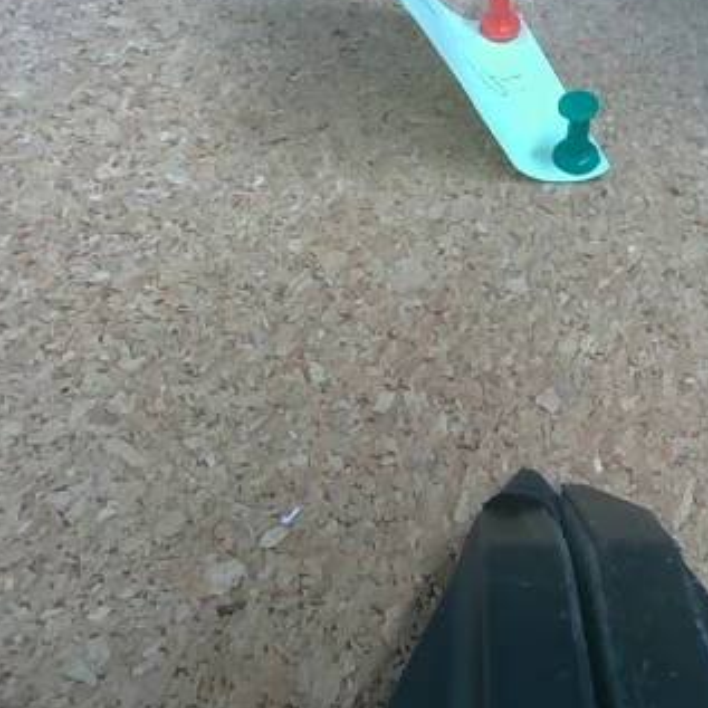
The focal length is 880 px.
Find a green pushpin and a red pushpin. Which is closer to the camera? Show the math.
Green pushpin: pixel (577, 135), depth ~ 14.1 cm
Red pushpin: pixel (501, 1), depth ~ 16.4 cm
Comparison: 14.1 < 16.4
Answer: green pushpin
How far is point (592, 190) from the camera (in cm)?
14.6
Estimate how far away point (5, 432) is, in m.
0.097
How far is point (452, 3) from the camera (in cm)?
17.3
